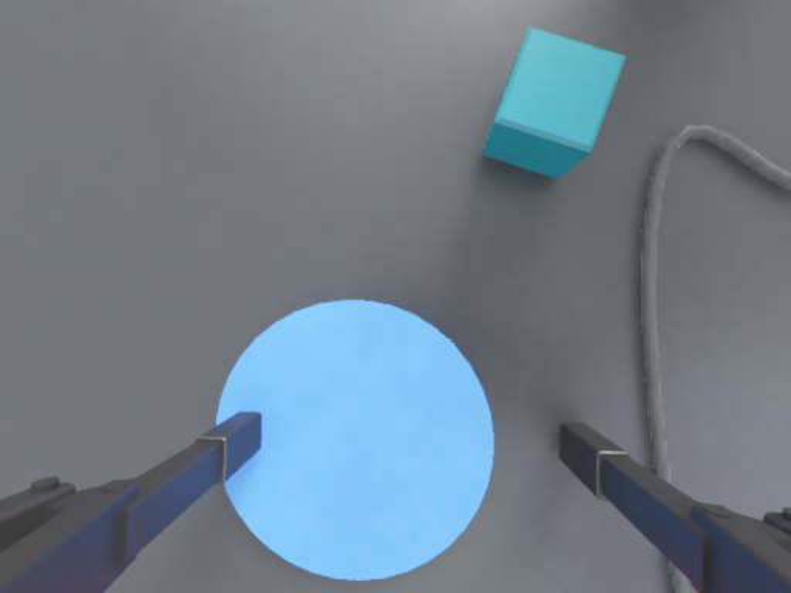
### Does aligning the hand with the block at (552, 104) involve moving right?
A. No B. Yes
B

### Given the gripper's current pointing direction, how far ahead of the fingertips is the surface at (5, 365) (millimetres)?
8 mm

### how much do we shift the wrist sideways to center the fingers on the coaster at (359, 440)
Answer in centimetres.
Left by 1.8 cm

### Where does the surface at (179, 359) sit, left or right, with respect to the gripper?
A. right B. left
B

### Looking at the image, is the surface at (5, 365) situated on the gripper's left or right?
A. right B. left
B

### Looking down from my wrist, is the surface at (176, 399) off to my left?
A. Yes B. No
A

